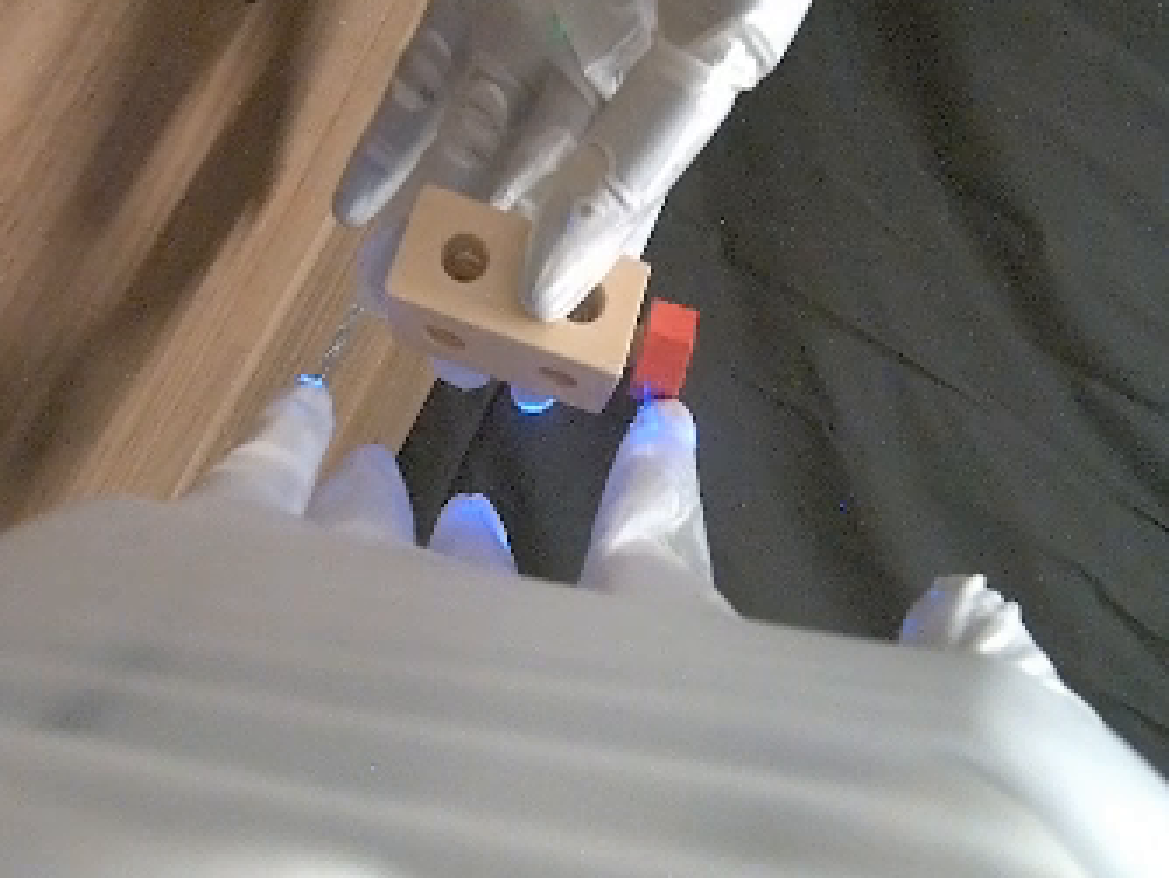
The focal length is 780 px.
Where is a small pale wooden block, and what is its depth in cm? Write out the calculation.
Location: (491, 288)
Endpoints: (398, 259), (631, 345)
Size in pixels = sqrt((631 - 398)^2 + (345 - 259)^2) = 248 px
Real size ≈ 6.1 cm
Depth = focal length * real size / size in pixels = 780 * 6.1 / 248 = 19.2 cm
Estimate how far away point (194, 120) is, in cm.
23.8
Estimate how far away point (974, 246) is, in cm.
74.7
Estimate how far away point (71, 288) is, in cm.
22.1
